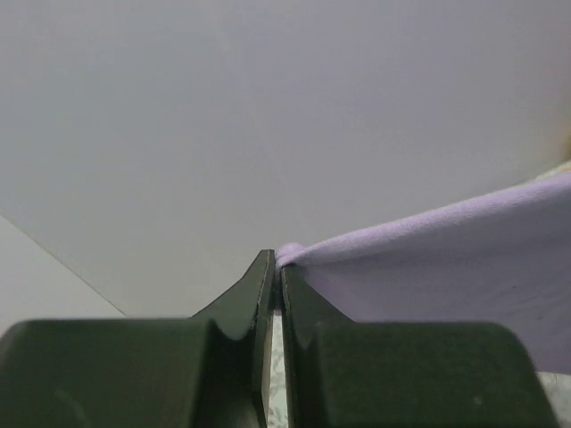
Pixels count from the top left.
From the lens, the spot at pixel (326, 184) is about 62.7 cm away.
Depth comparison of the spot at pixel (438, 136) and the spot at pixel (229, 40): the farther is the spot at pixel (438, 136).
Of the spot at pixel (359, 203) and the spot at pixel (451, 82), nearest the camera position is the spot at pixel (451, 82).
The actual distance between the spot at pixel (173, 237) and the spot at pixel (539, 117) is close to 72.6 cm.
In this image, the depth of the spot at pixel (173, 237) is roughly 59.6 cm.
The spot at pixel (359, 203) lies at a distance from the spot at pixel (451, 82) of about 25.8 cm.
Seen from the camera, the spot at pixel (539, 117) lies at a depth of 67.1 cm.
